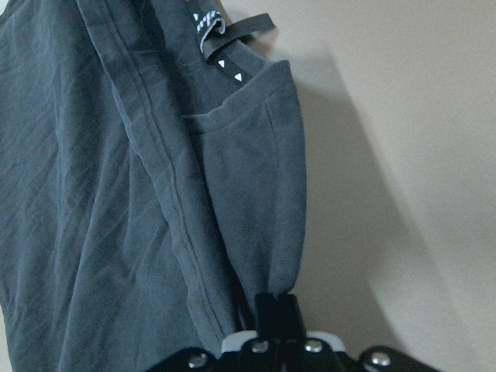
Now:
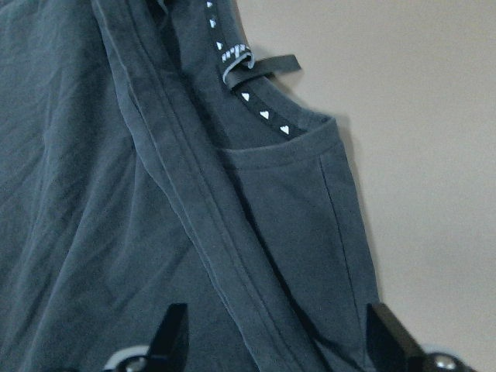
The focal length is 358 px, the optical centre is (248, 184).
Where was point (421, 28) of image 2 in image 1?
out of view
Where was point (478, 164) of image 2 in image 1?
out of view
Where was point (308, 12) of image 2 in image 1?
out of view
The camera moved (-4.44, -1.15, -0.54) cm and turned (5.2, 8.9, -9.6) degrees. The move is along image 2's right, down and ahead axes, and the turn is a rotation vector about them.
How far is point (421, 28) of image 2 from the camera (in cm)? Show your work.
In image 1: out of view, so can't triangulate
Depth by eye ~ 26.7 cm
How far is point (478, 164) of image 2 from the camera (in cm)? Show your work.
In image 1: out of view, so can't triangulate
Depth by eye ~ 23.5 cm
